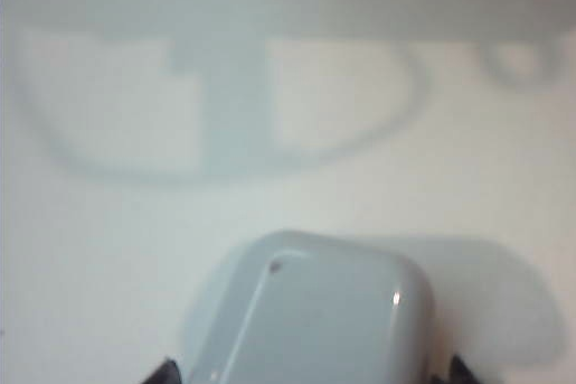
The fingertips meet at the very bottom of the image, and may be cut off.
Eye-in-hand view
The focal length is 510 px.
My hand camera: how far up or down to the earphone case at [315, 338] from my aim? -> 0.009 m up
